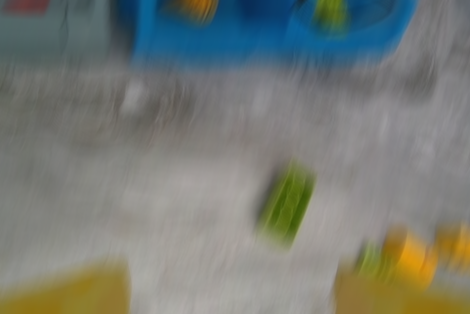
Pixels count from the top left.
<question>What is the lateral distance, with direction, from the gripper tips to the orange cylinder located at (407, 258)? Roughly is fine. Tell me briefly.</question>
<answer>My estimate is 0.18 m to the right.</answer>
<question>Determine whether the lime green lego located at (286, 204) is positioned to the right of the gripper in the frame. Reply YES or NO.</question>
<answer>YES</answer>
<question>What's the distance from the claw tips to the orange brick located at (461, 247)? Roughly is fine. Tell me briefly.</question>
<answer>The gap is 0.38 m.</answer>
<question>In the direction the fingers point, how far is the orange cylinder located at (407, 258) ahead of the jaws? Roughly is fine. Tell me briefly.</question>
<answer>0.20 m forward.</answer>
